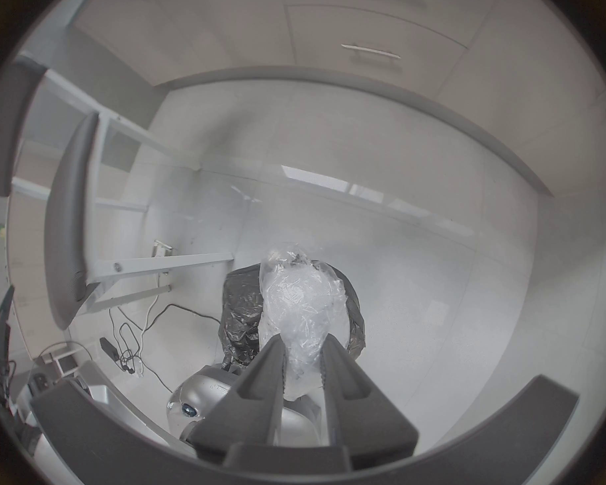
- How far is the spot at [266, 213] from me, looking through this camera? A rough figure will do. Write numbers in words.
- Fifty-three centimetres
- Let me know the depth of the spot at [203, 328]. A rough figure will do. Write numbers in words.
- Fifty-four centimetres
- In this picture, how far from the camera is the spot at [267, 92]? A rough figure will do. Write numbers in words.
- Fifty-four centimetres
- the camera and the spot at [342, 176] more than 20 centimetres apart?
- Yes
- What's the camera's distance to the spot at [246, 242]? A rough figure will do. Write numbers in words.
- Fifty-three centimetres
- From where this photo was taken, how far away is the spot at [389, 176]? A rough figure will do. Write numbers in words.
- Forty-nine centimetres
